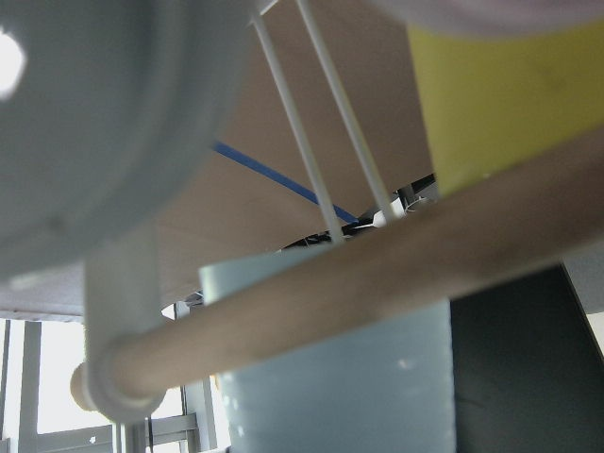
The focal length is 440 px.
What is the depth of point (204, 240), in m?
0.435
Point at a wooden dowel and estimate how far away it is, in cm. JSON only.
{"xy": [511, 226], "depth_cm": 5.2}
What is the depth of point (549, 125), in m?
0.084
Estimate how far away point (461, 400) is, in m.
0.456
